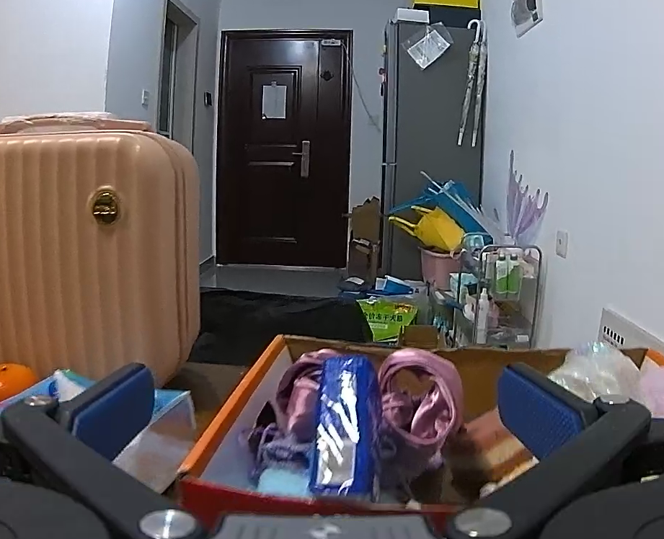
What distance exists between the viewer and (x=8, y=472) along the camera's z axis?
0.083 metres

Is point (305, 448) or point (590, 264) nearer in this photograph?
point (305, 448)

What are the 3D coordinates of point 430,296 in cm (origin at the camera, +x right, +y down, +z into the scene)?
(48.3, 13.5, 263.8)

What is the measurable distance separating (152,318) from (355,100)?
422.2 centimetres

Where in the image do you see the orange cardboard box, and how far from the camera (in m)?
(226,429), 0.284 m

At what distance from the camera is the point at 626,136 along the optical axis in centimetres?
124.6

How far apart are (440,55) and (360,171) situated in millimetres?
1837

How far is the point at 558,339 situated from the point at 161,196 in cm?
161.6

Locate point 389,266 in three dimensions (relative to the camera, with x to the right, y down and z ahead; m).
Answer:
(0.324, -0.017, 3.027)

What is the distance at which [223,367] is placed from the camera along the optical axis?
0.539 meters

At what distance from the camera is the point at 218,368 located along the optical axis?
0.538 meters

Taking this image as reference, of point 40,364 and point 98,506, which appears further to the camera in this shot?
point 40,364

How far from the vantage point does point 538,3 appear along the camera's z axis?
1804 mm

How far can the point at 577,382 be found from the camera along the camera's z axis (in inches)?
10.40

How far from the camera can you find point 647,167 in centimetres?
113.9

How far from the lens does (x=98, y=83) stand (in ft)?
7.710

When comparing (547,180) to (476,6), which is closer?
(547,180)

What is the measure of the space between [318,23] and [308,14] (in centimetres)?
11.8
